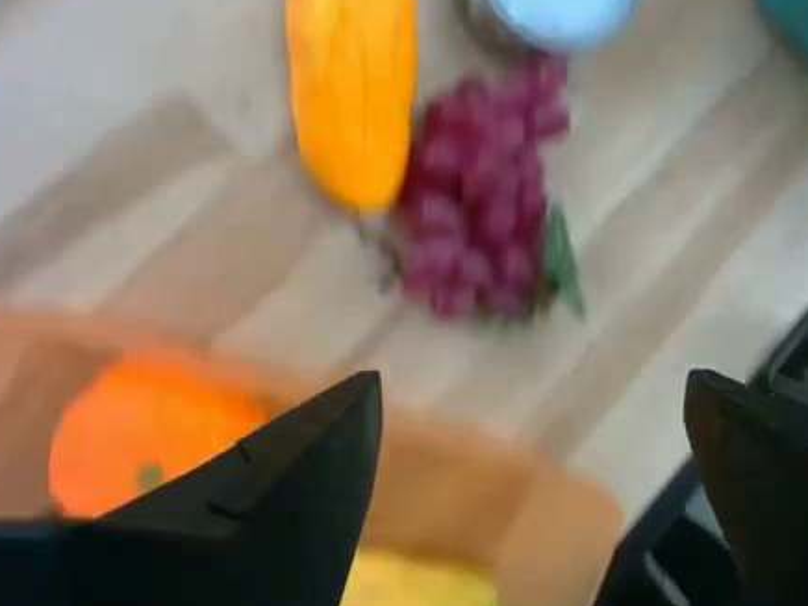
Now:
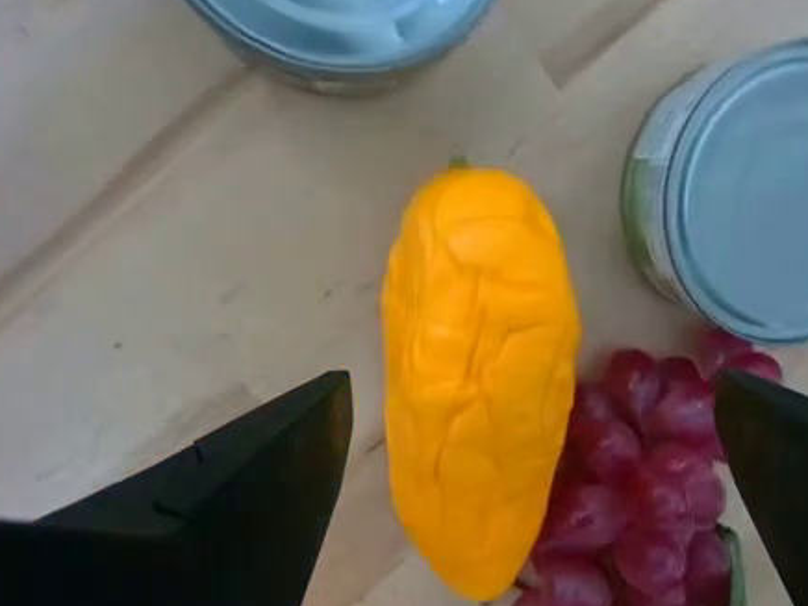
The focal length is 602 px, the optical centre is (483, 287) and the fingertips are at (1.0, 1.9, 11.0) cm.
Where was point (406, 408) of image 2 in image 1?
[304, 47]
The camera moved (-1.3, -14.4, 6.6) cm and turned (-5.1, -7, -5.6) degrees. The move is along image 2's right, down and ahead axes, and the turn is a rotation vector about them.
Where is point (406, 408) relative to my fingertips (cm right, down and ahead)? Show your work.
Same point in image 1: (304, 47)
Lens distortion: small
With the camera's turn undone = (304, 47) rotated by (5.1, 7, 5.6) degrees = (403, -23)
Shift in y = -23 - 408 = -431 px
Pixels from centre = -23 - 287 = -310 px
Depth = (focal length × move down - pixels from centre × move ahead) / shift = (602 × (-14.4) - (-310) × 6.6) / (-431) = (-8668.8 - (-2046)) / (-431) = -6622.8 / (-431) = 15.4 cm
Right of the camera = (x - centre x) × depth / focal length = (406 - 483) × 15.4 / 602 = -2.0 cm
Down from the camera = (y - centre y) × depth / focal length = (408 - 287) × 15.4 / 602 = 3.1 cm
From the fingertips = (right, down, depth) - fingertips = (-2.0, 3.1, 15.4) - (1.0, 1.9, 11.0) = (-3.0, 1.2, 4.4) cm
Between the fingers? no
